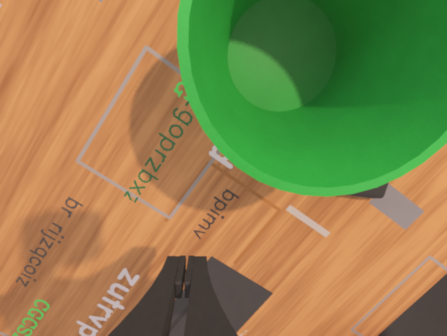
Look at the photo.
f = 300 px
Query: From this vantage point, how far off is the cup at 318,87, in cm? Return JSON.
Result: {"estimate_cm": 15.6}
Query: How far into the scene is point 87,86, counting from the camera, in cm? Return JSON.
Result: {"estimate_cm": 15.7}
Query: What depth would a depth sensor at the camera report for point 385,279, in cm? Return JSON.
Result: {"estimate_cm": 20.1}
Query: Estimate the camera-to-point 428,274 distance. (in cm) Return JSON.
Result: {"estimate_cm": 20.0}
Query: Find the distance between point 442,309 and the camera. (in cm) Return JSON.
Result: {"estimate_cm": 21.1}
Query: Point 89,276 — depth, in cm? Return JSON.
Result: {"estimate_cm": 19.4}
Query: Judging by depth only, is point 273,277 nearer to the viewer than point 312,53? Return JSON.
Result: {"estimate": false}
